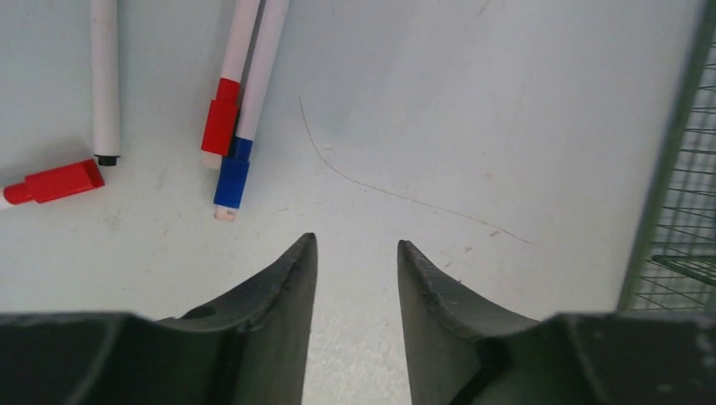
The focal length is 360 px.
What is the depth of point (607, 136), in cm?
22.5
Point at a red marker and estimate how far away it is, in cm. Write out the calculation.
Location: (73, 179)
Edge pixels: (45, 170), (53, 199)
Size in the image = √((53 - 45)² + (199 - 170)²) = 30 px
True size ≈ 1.2 cm
Depth = focal length × true size / size in the image = 360 × 1.2 / 30 = 14.4 cm
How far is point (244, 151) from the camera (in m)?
0.17
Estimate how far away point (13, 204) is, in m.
0.15
